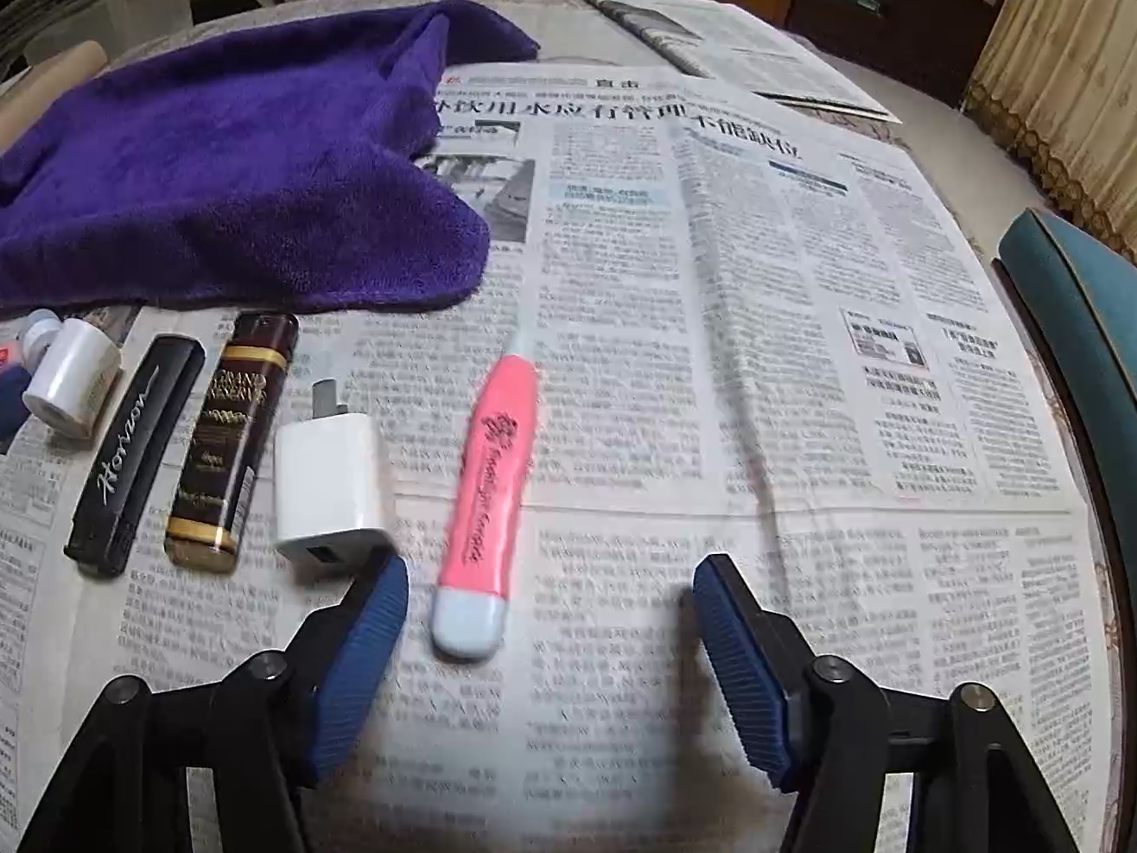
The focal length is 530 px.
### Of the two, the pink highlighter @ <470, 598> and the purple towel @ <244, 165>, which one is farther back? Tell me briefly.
The purple towel is further.

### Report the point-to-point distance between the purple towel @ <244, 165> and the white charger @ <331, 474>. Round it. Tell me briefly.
I get 7 inches.

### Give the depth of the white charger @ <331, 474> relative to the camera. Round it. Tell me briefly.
The white charger @ <331, 474> sits about 4 inches away.

